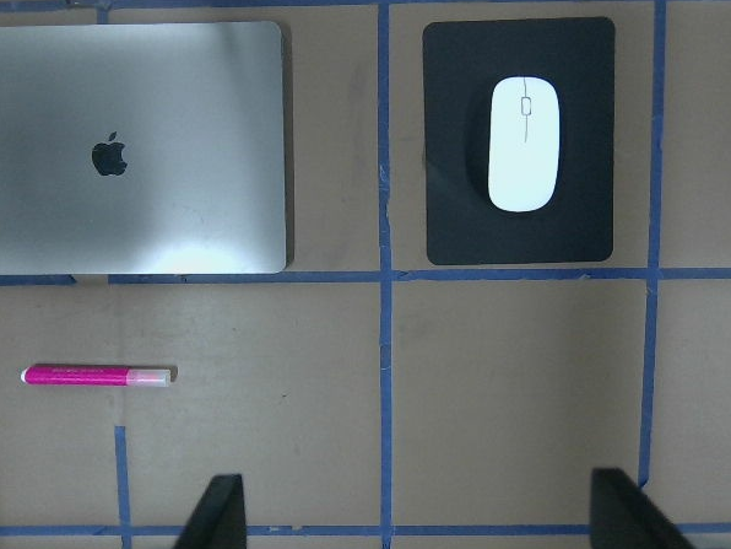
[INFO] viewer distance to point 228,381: 525 millimetres
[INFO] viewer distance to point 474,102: 497 millimetres
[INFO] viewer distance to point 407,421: 525 millimetres
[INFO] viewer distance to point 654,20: 487 millimetres
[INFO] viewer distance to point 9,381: 530 millimetres
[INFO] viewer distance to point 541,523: 531 millimetres
